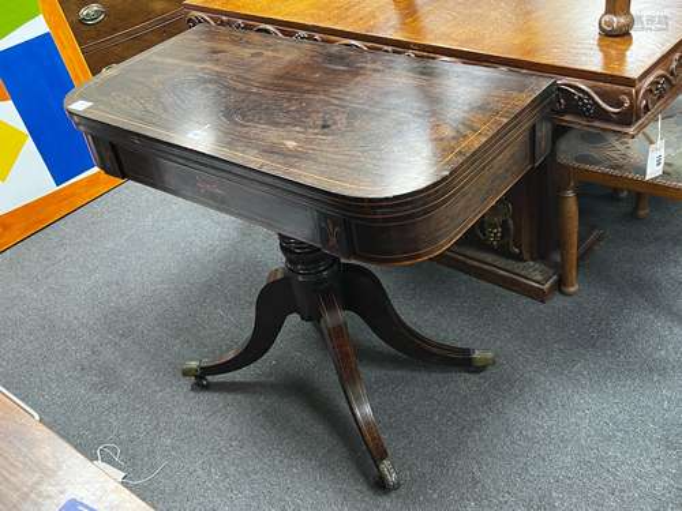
### How long is the paper price tag at (656, 157) physically?
1: 0.07 m
2: 0.14 m
3: 0.01 m
4: 0.03 m
2: 0.14 m

### Determine the distance from the folding table top at (311, 108) to the paper price tag at (656, 157).
1: 1.22 m
2: 0.81 m
3: 0.54 m
2: 0.81 m

### Determine the length of the folding table top at (311, 108).
1: 1.58 m
2: 0.58 m
3: 0.95 m
4: 0.35 m
3: 0.95 m

